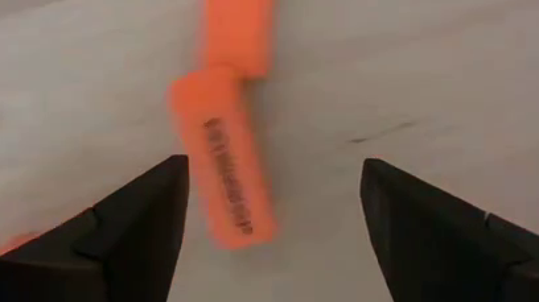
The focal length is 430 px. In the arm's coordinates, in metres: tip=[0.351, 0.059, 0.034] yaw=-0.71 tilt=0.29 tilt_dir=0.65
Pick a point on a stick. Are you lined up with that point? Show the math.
Stick: pixel (226, 173)
Spot straight below the gripper: (261, 156)
Error right in the image ≈ -0.011 m
Error up in the image ≈ -0.006 m
Image right, in the arm's axes = (cos(yaw), sin(yaw)) = (cos(-0.71), sin(-0.71)) = (0.758, -0.652)
Image up, in the arm's axes = (-sin(yaw), cos(yaw)) = (0.652, 0.758)
Move = error right × image right + error up × image up = -0.011 × (0.758, -0.652) + (-0.006) × (0.652, 0.758) = (-0.012, 0.003) m
Goal = tip + move = (0.351, 0.059) + (-0.012, 0.003) = (0.339, 0.062) m
Length of the move = √((-0.012)² + 0.003²) = 0.012 m
Lined up (within 0.02 m)? 0.012 < 0.02, so yes
